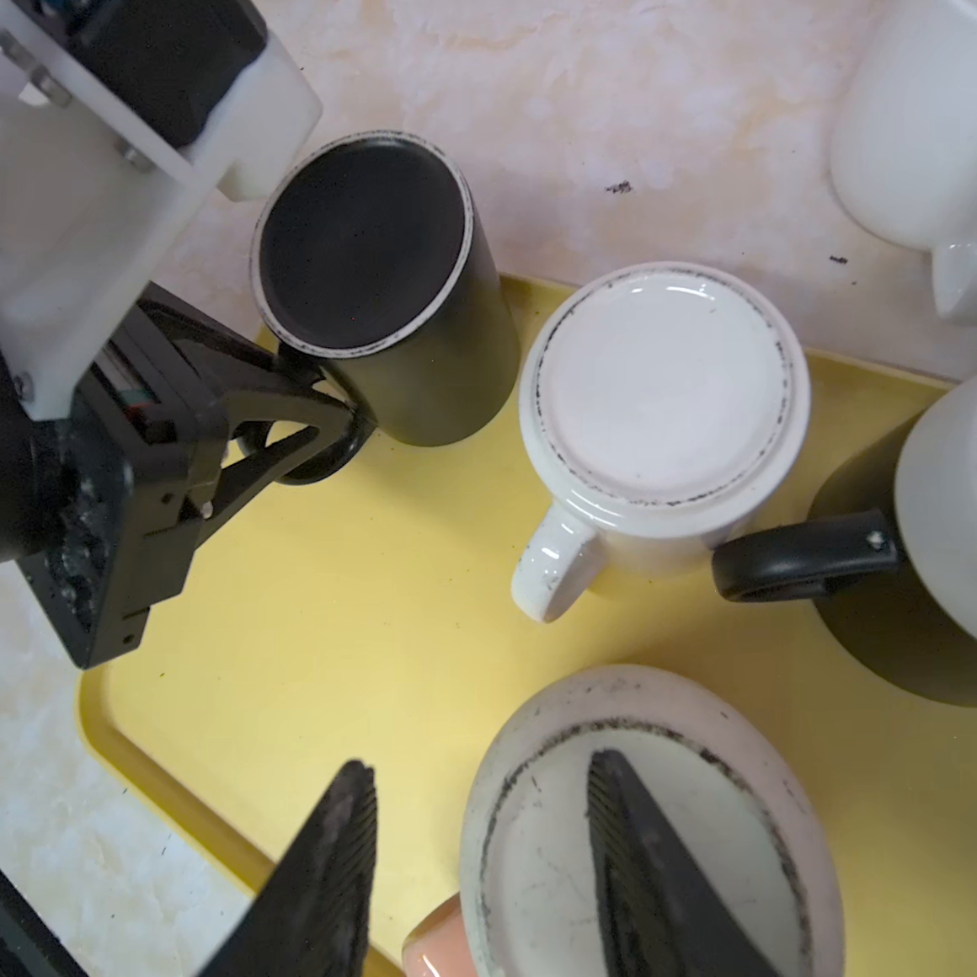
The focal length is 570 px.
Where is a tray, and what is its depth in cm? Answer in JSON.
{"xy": [342, 639], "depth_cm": 25.4}
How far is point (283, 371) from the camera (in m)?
0.197
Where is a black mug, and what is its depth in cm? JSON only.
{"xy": [376, 281], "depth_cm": 18.8}
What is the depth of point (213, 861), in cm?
23.0
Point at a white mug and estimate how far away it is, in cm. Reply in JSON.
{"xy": [667, 379], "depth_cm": 16.4}
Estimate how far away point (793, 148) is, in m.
0.265
